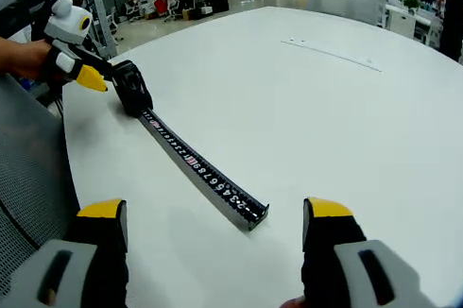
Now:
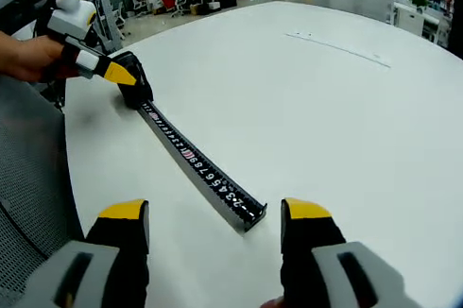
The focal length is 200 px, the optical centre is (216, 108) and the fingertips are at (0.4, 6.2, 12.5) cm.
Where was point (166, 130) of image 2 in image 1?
[168, 138]
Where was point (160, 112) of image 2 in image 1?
[160, 120]
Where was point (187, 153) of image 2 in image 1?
[190, 159]
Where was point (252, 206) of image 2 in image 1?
[255, 207]
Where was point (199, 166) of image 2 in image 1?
[203, 172]
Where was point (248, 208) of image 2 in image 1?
[251, 209]
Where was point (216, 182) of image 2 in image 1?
[220, 186]
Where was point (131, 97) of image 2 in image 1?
[131, 106]
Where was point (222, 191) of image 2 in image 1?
[226, 194]
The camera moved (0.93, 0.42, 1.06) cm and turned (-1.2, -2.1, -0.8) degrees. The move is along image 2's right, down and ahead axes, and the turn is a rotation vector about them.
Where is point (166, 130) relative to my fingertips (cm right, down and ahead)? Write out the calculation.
Match in image 1: (168, 138)
Lens distortion: small
Corrected for the turn = (168, 138) rotated by (1.2, 2.1, 0.8) degrees = (175, 133)
Shift in x = 175 − 166 = 9 px, too small to triangulate
Depth by eye ≈ 24.9 cm
Right of the camera = (x − centre x) × depth ÷ focal length = (166 − 216) × 24.9 ÷ 200 = -6.2 cm
Down from the camera = (y − centre y) × depth ÷ focal length = (130 − 108) × 24.9 ÷ 200 = 2.7 cm
Offset = (right, down, depth) − fingertips = (-6.2, 2.7, 24.9) − (0.4, 6.2, 12.5) = (-6.6, -3.5, 12.4) cm
Would closing now pinch that exact spot? no
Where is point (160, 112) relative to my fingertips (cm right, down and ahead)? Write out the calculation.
Match in image 1: (160, 120)
Lens distortion: small
Corrected for the turn = (160, 120) rotated by (1.2, 2.1, 0.8) degrees = (168, 115)
Shift in x = 168 − 160 = 8 px, too small to triangulate
Depth by eye ≈ 28.6 cm
Right of the camera ≈ -8.2 cm
Down from the camera ≈ 0.6 cm
Offset = (right, down, depth) − fingertips = (-8.2, 0.6, 28.6) − (0.4, 6.2, 12.5) = (-8.6, -5.6, 16.1) cm
Would closing now pinch that exact spot? no
